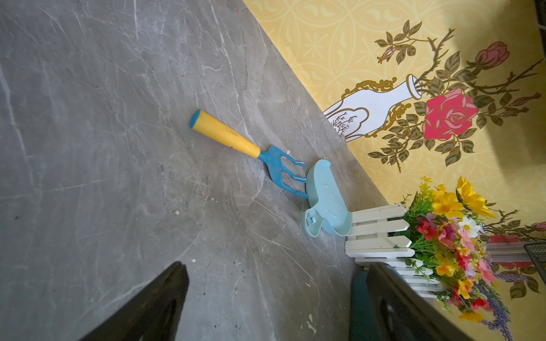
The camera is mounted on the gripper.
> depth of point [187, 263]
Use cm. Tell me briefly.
Seen from the camera, point [187, 263] lies at a depth of 19.4 cm.
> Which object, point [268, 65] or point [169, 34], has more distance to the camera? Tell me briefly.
Of point [268, 65] and point [169, 34], the more distant from the viewpoint is point [268, 65].
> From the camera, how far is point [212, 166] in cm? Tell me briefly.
Looking through the camera, point [212, 166] is about 24.8 cm away.
